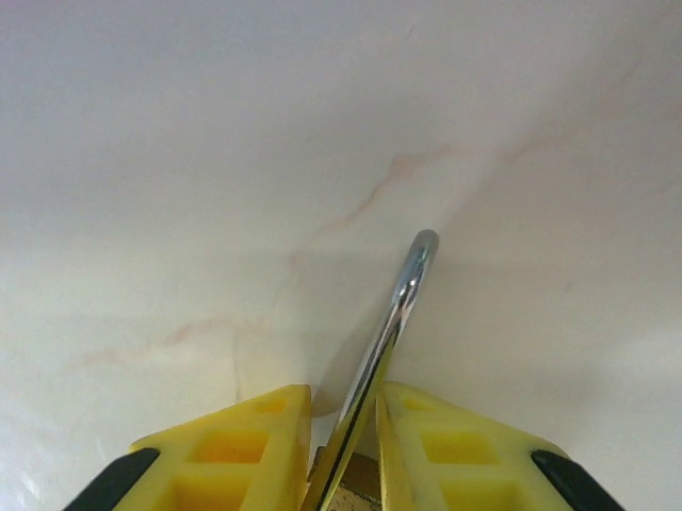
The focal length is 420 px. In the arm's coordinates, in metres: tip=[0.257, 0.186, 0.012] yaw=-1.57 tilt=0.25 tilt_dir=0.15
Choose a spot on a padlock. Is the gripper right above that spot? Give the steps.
Padlock: at (396, 313)
Where the gripper would land: (345, 405)
Gap right in the image ≈ 0.011 m
Gap up in the image ≈ 0.022 m
Image right, in the arm's axes = (cos(yaw), sin(yaw)) = (cos(-1.57), sin(-1.57)) = (0.001, -1.000)
Image up, in the arm's axes = (-sin(yaw), cos(yaw)) = (1.000, 0.001)
Move = gap right * image right + gap up * image up = 0.011 * (0.001, -1.000) + 0.022 * (1.000, 0.001) = (0.022, -0.011) m
New position = tip + move = (0.257, 0.186) + (0.022, -0.011) = (0.279, 0.175) m
Distance to move = sqrt(0.022^2 + (-0.011)^2) = 0.025 m
Lined up (within 0.02 m)? 0.025 >= 0.02, so no
